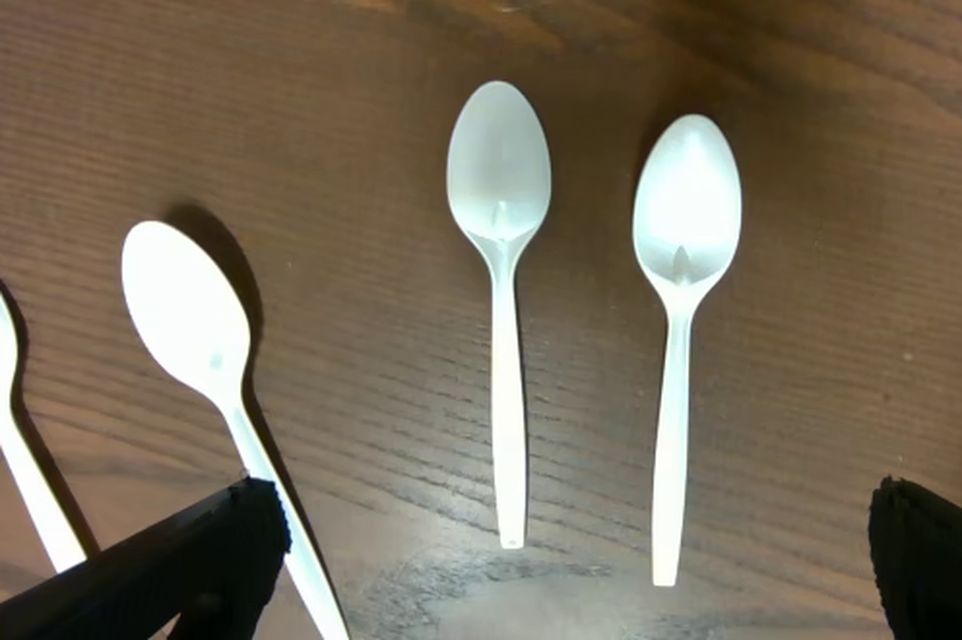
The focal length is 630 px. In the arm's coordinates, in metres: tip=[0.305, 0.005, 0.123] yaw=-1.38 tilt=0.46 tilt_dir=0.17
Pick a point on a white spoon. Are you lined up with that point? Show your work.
White spoon: pixel (497, 148)
Spot straight below the gripper: (561, 385)
Gap right in the picture ≈ -0.024 m
Gap up in the picture ≈ 0.085 m
Picture right, in the arm's axes = (cos(yaw), sin(yaw)) = (cos(-1.38), sin(-1.38)) = (0.190, -0.982)
Picture up, in the arm's axes = (-sin(yaw), cos(yaw)) = (0.982, 0.190)
Move = gap right × picture right + gap up × picture up = -0.024 × (0.190, -0.982) + 0.085 × (0.982, 0.190) = (0.079, 0.040) m
Goal = tip + move = (0.305, 0.005) + (0.079, 0.040) = (0.384, 0.045) m
Length of the move = √(0.079² + 0.040²) = 0.089 m
Lined up (within 0.02 m)? 0.089 ≥ 0.02, so no
